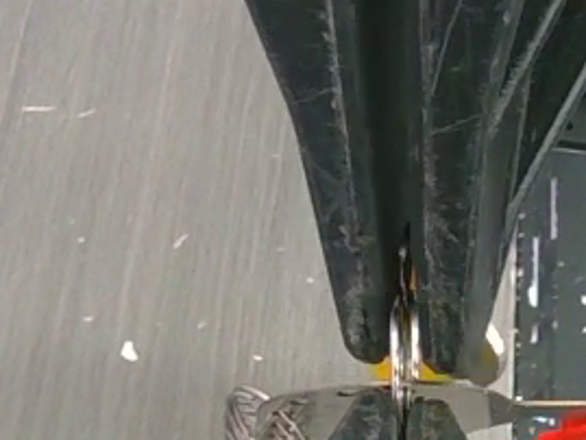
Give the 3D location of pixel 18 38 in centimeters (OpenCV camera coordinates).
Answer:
(-15.3, -10.2, 56.7)

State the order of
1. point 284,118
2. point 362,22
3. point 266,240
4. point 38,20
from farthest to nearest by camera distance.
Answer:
1. point 38,20
2. point 284,118
3. point 266,240
4. point 362,22

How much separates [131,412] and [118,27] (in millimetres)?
232

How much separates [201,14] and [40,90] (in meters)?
0.102

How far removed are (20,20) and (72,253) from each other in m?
0.155

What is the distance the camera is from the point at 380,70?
12.5cm

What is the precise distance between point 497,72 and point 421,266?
1.13 inches

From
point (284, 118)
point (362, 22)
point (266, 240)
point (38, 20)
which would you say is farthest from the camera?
point (38, 20)

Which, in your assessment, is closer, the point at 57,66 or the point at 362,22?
the point at 362,22

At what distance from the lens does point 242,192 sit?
516mm

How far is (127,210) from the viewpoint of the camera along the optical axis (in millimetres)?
512

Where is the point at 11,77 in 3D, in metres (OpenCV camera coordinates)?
(-0.153, -0.078, 0.554)

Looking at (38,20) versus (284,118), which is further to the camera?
(38,20)

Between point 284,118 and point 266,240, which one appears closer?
point 266,240

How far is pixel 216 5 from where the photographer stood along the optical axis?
576 millimetres

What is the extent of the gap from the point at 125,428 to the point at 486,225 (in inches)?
14.05

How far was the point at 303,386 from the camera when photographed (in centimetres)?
46.3

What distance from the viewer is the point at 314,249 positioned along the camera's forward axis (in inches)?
19.64

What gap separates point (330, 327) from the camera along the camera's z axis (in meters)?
0.478

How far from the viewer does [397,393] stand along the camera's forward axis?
138 mm

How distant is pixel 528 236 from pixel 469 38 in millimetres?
401

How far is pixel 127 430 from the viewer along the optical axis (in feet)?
1.494

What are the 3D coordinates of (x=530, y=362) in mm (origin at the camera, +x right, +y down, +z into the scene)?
(121, 72, 465)
